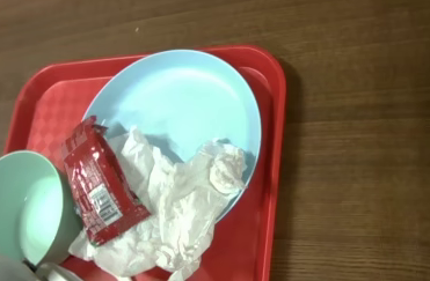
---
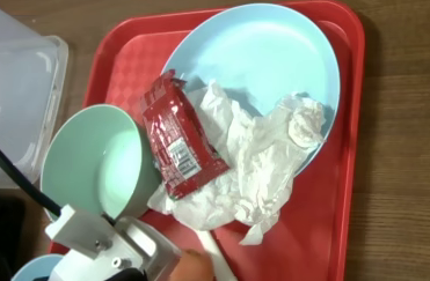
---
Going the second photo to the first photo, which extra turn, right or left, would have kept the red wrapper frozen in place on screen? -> Left.
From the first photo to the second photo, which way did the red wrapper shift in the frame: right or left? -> Right.
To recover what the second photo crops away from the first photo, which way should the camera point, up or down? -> Up.
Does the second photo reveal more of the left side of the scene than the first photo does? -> Yes.
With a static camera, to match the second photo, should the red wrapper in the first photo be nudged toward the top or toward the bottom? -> Toward the top.
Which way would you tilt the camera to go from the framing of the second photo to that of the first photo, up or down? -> Up.
